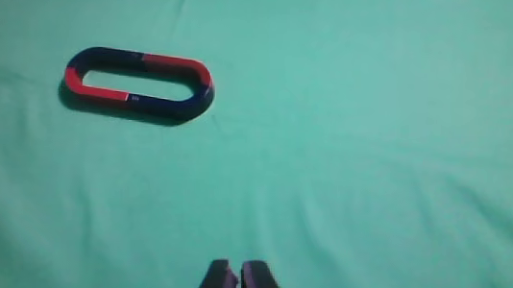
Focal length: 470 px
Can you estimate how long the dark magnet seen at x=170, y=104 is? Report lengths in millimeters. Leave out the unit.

154

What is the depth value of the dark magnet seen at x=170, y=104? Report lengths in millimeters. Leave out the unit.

460

